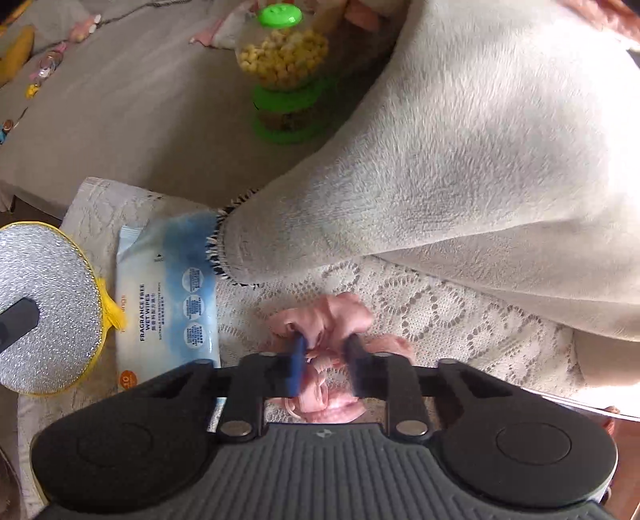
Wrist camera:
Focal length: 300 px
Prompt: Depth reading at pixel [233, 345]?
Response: About 17.6 cm from the camera.

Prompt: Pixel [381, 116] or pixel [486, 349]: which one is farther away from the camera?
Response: It's pixel [486, 349].

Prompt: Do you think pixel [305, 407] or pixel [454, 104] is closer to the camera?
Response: The nearer one is pixel [454, 104].

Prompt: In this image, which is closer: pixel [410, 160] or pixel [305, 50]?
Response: It looks like pixel [410, 160] is nearer.

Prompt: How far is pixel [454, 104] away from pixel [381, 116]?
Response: Best guess: 2.3 cm.

